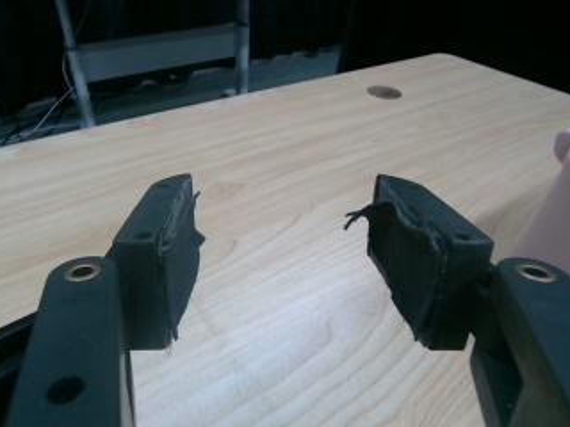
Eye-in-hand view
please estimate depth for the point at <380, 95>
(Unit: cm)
Estimated at 55.8 centimetres.

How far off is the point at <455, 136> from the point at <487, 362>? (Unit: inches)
I get 17.6 inches.

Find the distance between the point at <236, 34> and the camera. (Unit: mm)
The camera is 1736 millimetres from the point at <236, 34>.

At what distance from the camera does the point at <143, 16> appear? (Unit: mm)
Roughly 1792 millimetres.

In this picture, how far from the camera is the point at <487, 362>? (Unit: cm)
Its depth is about 7.4 centimetres.

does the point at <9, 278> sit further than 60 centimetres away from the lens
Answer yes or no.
No.

